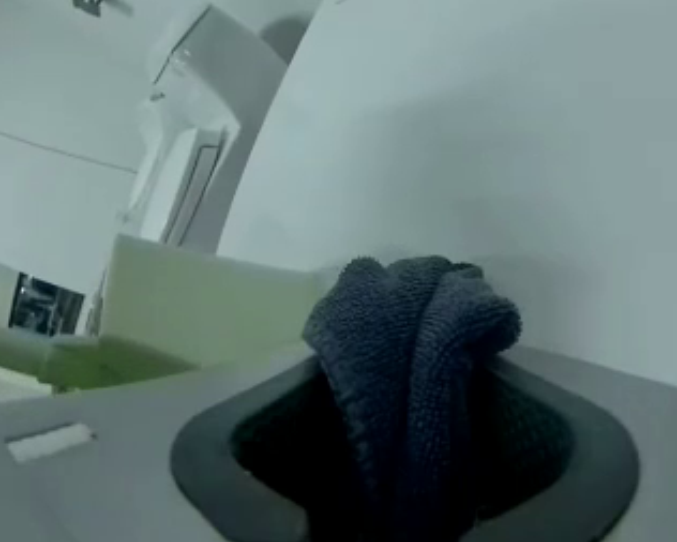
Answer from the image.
the spot at (320,258) depth - 0.21 m
camera-to-spot at (121,266) distance - 0.14 m
depth gap the spot at (292,123) vs the spot at (328,178) - 0.07 m
